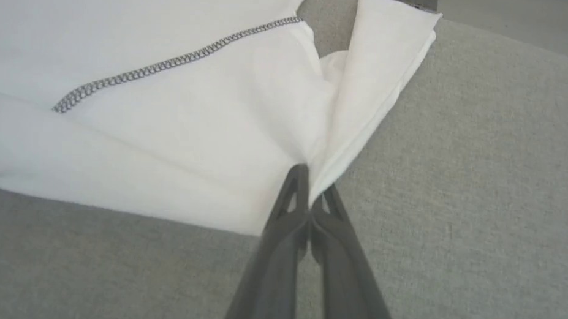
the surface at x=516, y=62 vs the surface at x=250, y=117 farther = surface at x=516, y=62
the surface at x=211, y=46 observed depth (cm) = 18.8
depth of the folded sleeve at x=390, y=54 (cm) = 18.3
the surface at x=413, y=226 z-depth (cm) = 15.6
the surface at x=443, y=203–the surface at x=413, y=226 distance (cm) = 2.3
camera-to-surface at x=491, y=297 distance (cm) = 14.4
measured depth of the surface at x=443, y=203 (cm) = 16.1
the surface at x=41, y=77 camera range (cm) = 17.7
